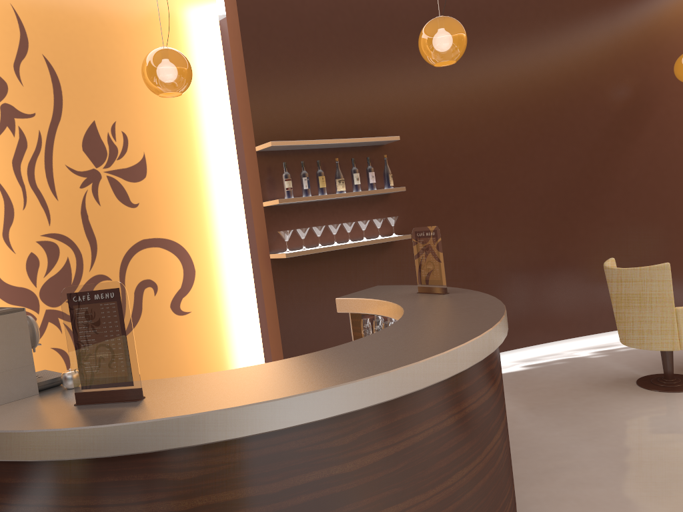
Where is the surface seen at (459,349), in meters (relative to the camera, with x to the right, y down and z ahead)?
(0.44, 0.35, 2.22)

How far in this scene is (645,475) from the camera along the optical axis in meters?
3.30

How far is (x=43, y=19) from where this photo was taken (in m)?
4.37

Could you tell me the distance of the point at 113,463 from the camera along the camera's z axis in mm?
1848

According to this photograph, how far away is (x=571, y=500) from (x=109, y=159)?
13.1 ft

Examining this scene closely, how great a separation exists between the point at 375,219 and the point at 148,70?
7.71 feet

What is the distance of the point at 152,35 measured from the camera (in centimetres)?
497

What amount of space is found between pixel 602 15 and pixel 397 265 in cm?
337

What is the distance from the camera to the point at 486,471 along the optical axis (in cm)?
245

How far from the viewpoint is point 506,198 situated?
588 centimetres

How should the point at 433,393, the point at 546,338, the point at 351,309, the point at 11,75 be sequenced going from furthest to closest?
1. the point at 546,338
2. the point at 11,75
3. the point at 351,309
4. the point at 433,393

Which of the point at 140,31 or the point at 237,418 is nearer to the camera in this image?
the point at 237,418

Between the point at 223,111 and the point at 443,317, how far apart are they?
11.2ft

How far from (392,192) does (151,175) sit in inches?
80.5

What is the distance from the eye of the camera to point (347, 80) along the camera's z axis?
5213 mm

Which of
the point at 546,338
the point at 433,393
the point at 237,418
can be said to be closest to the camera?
the point at 237,418

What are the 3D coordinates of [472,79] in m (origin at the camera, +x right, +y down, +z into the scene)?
(1.27, -1.71, 5.73)

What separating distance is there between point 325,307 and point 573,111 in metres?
3.29

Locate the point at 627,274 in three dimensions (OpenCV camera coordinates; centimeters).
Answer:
(216, 14, 448)

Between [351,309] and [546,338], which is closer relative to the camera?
[351,309]

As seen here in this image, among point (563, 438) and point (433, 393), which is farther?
point (563, 438)

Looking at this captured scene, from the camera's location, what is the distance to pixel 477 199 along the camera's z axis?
578 centimetres

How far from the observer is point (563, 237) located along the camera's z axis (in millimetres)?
6052
